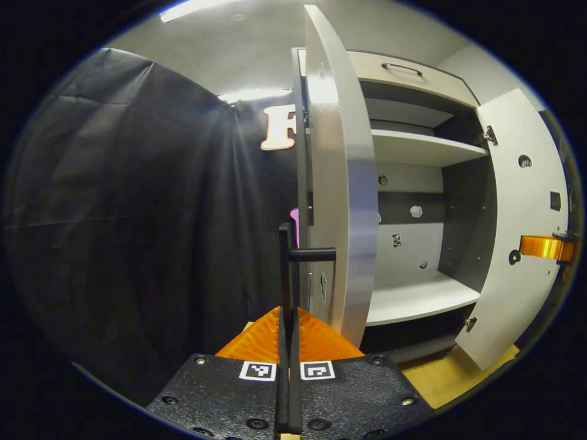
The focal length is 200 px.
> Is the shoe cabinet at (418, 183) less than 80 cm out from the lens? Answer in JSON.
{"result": true}
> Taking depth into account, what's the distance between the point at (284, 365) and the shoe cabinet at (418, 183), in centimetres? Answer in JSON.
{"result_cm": 70.9}
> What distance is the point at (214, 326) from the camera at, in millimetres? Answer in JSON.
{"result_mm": 748}
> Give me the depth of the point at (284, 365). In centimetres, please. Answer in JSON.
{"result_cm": 6.0}
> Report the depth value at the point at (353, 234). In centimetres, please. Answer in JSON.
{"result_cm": 9.7}
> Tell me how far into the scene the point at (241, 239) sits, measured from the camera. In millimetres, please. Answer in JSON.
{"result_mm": 957}
